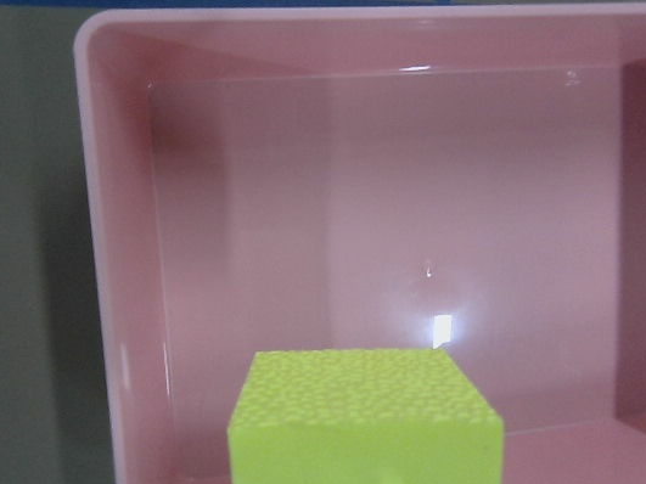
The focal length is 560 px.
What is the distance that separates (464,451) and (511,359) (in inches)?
9.80

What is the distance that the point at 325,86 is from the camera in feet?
1.008

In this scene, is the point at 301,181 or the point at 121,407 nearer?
the point at 121,407

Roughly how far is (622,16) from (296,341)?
22.3 cm

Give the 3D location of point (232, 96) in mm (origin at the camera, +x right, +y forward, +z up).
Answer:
(-48, 300, 78)

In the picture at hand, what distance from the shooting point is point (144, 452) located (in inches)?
9.73

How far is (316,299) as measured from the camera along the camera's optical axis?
12.70 inches

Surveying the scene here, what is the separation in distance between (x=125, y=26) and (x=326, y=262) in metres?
0.166

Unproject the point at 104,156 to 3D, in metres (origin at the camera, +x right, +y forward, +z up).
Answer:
(-0.082, 0.211, 0.032)

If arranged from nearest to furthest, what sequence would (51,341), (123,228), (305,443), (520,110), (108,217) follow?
(305,443) → (108,217) → (123,228) → (51,341) → (520,110)

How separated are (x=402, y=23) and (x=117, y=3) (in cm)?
15.7

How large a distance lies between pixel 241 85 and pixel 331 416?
0.223 metres

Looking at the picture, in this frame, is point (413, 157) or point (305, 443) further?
point (413, 157)

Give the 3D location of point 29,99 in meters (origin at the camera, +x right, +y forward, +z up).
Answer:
(-0.150, 0.286, 0.073)

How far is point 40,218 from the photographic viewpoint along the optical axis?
0.296 meters

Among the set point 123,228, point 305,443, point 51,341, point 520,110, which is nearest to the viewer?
point 305,443

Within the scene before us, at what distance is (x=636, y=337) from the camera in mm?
362

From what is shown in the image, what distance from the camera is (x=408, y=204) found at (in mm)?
324

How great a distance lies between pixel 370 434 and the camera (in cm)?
11.6

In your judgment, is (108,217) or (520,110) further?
(520,110)

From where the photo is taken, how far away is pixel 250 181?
30.8cm

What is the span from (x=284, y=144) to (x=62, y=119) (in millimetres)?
115

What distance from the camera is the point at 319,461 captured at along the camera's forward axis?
11.6 cm
